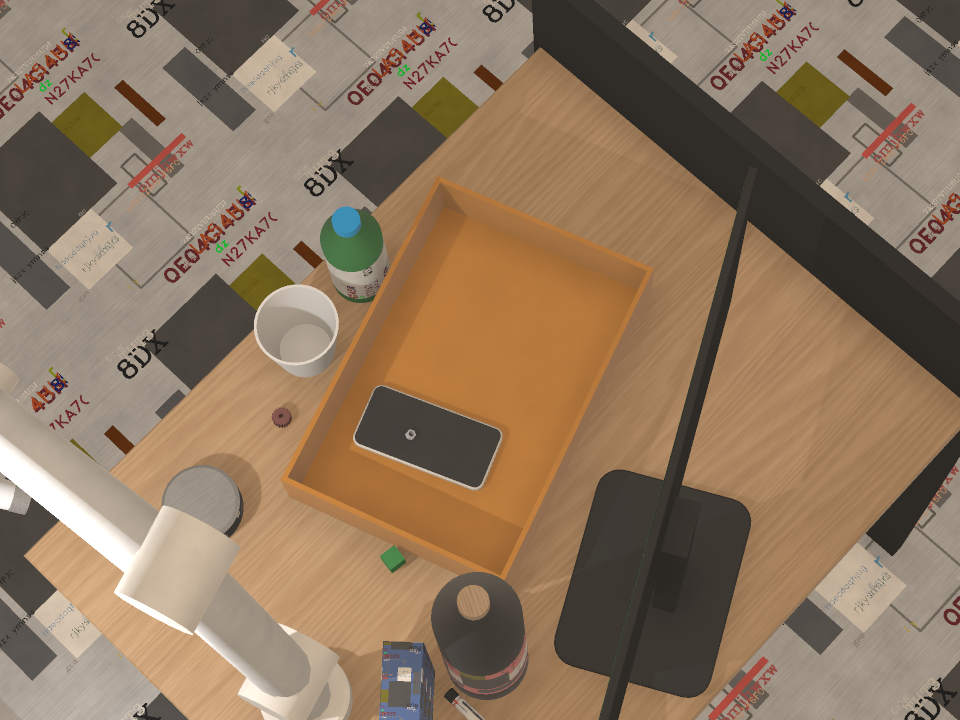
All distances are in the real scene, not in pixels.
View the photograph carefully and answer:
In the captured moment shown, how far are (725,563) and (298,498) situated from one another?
463 mm

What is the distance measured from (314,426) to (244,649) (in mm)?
432

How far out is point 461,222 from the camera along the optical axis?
240.7 cm

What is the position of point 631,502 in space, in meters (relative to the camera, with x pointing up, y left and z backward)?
(-0.153, -0.163, -2.293)

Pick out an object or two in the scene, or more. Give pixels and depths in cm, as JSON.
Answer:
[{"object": "bottle", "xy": [354, 253], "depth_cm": 226.2}]

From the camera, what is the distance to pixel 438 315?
2375mm

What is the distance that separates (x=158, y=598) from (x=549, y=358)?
30.53 inches

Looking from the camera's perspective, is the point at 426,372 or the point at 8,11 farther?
the point at 8,11

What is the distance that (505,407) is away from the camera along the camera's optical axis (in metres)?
2.34

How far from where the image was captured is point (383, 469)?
232.4 cm

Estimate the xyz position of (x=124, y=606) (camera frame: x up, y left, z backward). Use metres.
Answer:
(-0.265, 0.382, -2.293)

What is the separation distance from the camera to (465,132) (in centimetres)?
244.4

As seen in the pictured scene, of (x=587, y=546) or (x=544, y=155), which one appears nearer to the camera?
(x=587, y=546)

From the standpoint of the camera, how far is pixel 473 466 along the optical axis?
2312 millimetres

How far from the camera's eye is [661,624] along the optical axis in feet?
7.39

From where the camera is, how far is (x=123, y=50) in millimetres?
3275

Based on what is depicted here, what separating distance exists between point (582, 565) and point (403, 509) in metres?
0.20

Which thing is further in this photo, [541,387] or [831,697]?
[831,697]
